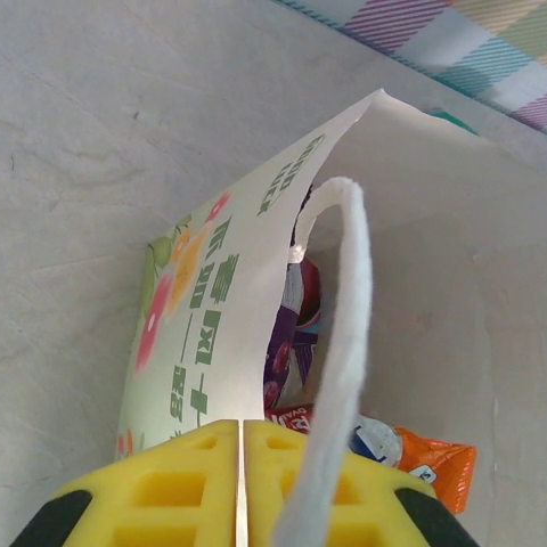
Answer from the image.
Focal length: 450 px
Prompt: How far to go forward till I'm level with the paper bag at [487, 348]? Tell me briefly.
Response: 127 millimeters in the pointing direction.

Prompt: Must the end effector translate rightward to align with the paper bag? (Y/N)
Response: Y.

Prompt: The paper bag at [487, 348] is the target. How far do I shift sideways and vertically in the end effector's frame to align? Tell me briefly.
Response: It's 132 millimeters to the right and 66 millimeters down.

